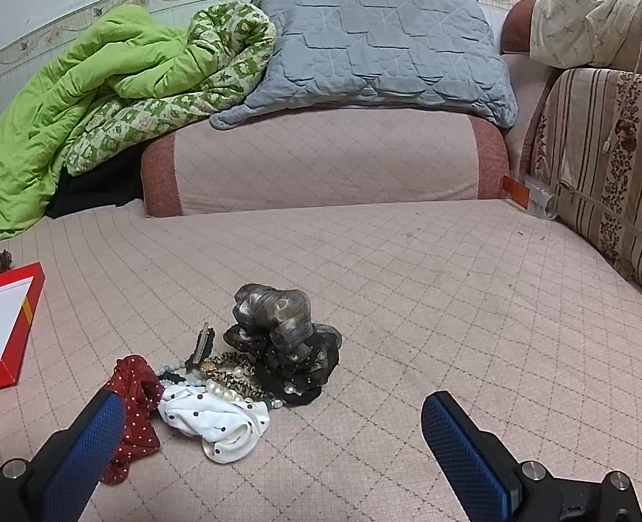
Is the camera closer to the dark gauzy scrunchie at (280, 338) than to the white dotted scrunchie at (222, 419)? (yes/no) No
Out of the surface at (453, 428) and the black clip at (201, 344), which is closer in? The surface at (453, 428)
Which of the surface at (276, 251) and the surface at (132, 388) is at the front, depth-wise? The surface at (132, 388)
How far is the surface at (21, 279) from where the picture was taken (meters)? Around 0.423 meters
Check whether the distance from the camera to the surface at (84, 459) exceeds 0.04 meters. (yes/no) Yes
